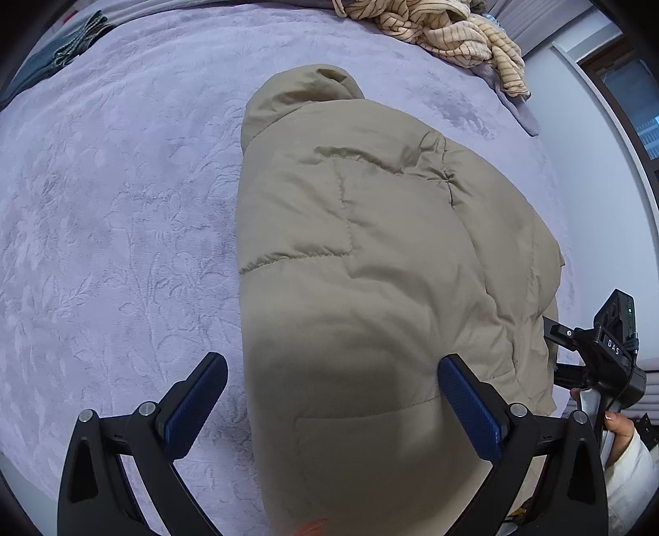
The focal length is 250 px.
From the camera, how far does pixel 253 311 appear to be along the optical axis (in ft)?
0.36

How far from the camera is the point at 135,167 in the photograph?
18.1 cm

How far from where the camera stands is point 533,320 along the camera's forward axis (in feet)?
0.48

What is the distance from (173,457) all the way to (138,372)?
155 millimetres

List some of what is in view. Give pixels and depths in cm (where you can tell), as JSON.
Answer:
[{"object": "striped beige garment", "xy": [444, 33]}, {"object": "tan puffer jacket", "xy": [370, 255], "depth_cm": 11.4}, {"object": "bed", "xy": [102, 206]}]

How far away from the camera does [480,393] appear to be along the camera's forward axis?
7.4 cm

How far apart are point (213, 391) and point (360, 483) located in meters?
0.08

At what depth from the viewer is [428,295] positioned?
11.5 cm

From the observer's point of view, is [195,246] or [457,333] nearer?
[457,333]

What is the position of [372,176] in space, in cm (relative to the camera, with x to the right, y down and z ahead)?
(2.2, -5.8, 13.0)

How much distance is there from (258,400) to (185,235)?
0.510 feet

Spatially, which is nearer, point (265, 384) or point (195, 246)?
point (265, 384)

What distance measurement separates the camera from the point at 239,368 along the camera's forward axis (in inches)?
7.17

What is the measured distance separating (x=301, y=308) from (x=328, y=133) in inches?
4.01

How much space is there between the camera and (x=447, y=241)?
126mm

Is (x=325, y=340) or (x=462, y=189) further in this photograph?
(x=462, y=189)

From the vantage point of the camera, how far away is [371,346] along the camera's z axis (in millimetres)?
103

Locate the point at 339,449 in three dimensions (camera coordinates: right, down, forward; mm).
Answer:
(4, 76, 98)
